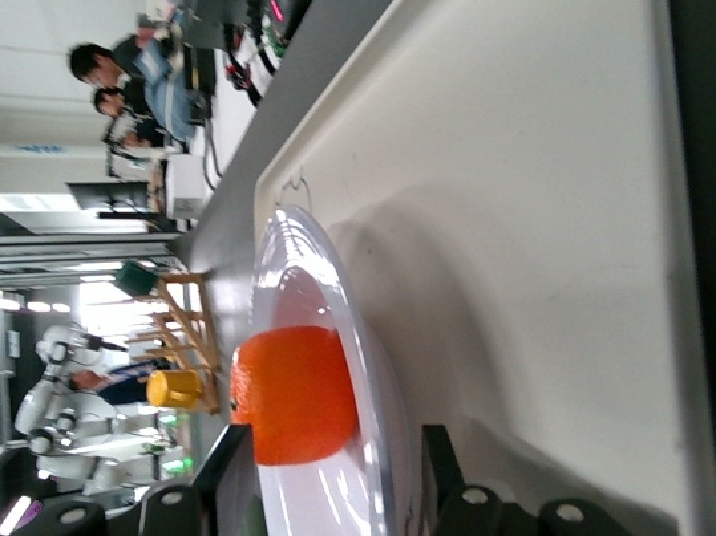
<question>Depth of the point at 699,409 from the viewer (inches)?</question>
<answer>3.7</answer>
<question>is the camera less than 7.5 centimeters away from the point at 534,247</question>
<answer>No</answer>
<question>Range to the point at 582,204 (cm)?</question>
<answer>11.6</answer>
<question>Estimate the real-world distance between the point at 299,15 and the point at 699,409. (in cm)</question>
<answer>33.9</answer>
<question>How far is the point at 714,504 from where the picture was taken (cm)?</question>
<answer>9.1</answer>
